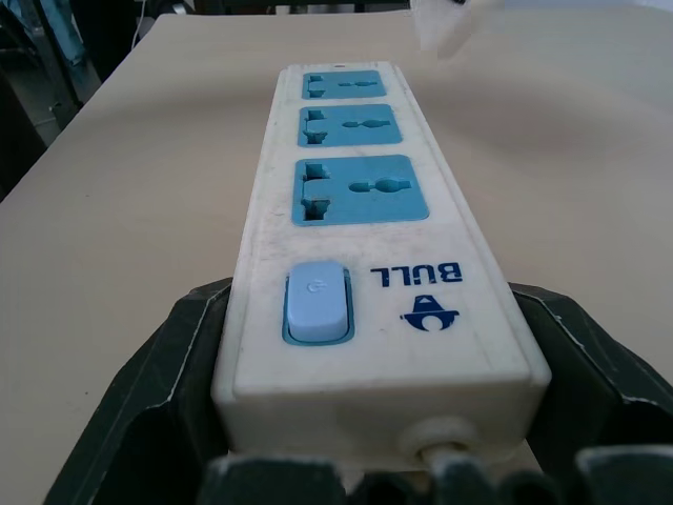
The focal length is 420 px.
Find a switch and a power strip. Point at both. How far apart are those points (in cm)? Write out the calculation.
Switch: pixel (317, 315), depth: about 7.0 cm
Power strip: pixel (380, 346), depth: about 6.9 cm
Difference in the image plane: about 1.2 cm
Depth difference = 7.0 - 6.9 = 0.1 cm
Distance = sqrt(difference in the image plane^2 + depth difference^2) = sqrt(1.2^2 + 0.1^2) = 1.2 cm
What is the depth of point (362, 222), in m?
0.10
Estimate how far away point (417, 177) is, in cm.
11.1
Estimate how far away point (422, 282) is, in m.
0.08
